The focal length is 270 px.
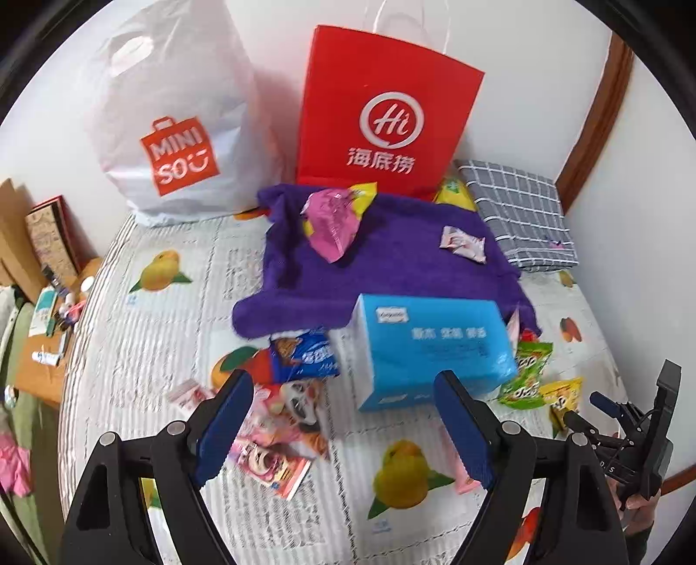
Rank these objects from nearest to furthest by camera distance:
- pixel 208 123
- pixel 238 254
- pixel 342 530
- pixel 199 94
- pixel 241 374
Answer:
pixel 241 374 < pixel 342 530 < pixel 199 94 < pixel 208 123 < pixel 238 254

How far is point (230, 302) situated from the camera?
266mm

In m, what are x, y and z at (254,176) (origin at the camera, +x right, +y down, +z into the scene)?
(-0.117, -0.164, 0.309)

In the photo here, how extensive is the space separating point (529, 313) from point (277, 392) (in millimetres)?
320

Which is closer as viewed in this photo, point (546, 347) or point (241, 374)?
point (241, 374)

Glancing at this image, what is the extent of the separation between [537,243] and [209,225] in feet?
1.893

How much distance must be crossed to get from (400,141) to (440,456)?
0.377 meters

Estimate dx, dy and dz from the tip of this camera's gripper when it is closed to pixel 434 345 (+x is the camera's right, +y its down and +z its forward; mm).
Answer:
(75, 1, 79)

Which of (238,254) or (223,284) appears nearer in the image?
(223,284)

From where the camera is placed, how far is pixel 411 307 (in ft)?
0.750

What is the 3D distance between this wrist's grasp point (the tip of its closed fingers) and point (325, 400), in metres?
0.110

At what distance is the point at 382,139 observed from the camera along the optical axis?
309 mm

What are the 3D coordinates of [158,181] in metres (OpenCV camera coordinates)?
(-0.233, -0.151, 0.252)

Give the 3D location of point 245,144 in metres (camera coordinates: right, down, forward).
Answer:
(-0.116, -0.186, 0.261)

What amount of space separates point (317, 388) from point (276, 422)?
6.8 cm

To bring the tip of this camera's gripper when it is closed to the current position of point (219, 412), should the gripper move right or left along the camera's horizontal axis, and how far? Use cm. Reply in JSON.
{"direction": "left", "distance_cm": 4.2}

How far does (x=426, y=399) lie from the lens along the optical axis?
0.730 feet

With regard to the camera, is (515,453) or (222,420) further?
(222,420)

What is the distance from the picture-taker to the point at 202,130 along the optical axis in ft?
0.725

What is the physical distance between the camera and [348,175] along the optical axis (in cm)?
35.5

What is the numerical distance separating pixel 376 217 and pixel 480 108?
0.315 metres

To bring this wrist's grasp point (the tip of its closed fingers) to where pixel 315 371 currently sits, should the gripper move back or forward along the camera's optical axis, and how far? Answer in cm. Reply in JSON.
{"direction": "forward", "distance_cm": 9.7}

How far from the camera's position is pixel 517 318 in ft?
0.824

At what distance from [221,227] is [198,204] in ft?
0.157

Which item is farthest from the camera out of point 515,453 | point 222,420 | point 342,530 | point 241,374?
point 342,530

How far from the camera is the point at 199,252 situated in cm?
29.8

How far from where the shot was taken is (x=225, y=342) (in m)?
0.239
